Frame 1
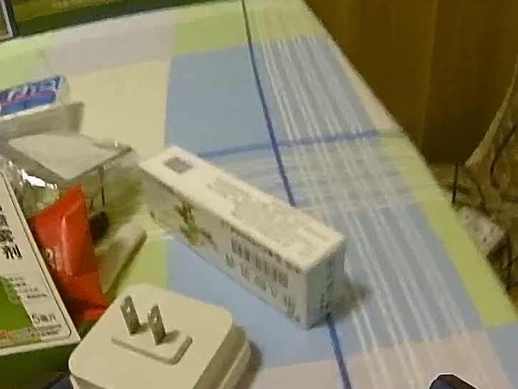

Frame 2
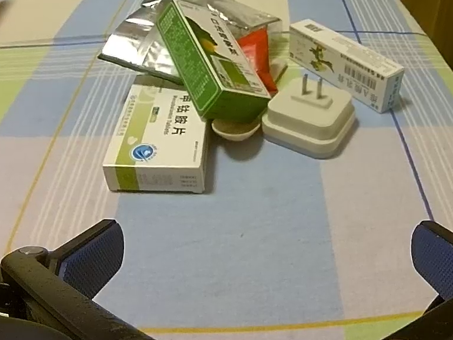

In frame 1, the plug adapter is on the left.
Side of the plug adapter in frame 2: right.
